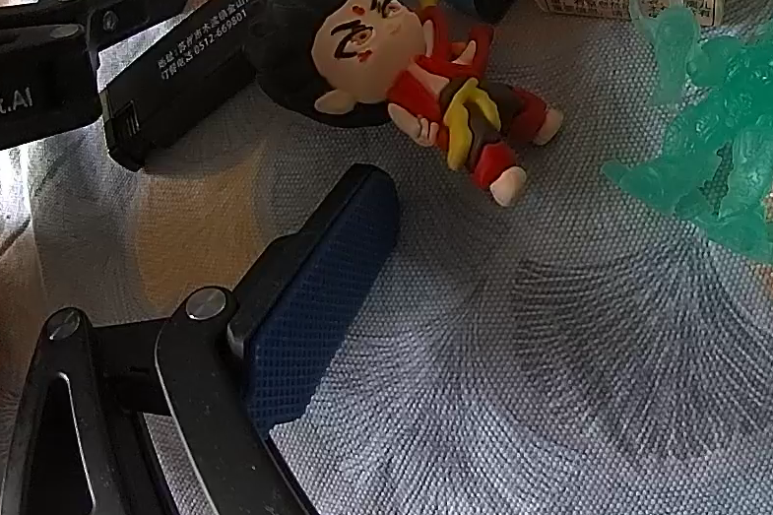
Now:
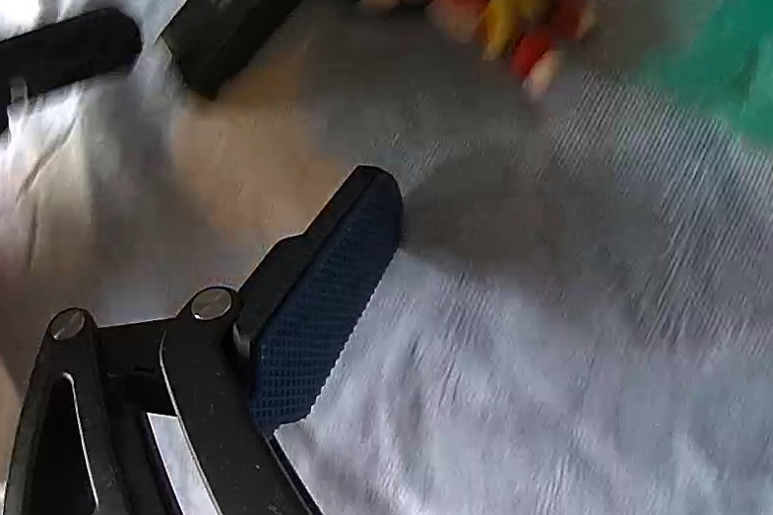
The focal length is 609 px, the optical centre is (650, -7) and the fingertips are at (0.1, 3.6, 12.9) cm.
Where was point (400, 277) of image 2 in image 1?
[370, 391]
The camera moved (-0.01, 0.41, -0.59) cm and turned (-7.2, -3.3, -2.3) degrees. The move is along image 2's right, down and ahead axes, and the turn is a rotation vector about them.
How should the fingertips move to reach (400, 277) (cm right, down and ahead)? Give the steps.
Match in image 1: (370, 391)
Lens distortion: too large to triangulate
Depth by eye ≈ 10.2 cm
Right of the camera ≈ -4.9 cm
Down from the camera ≈ 5.5 cm
From the fingertips = (right, down, depth) − fingertips = (-4.9, 5.5, 10.2) − (0.1, 3.6, 12.9) = (-5.0, 1.9, -2.7) cm
Between the fingers? maybe
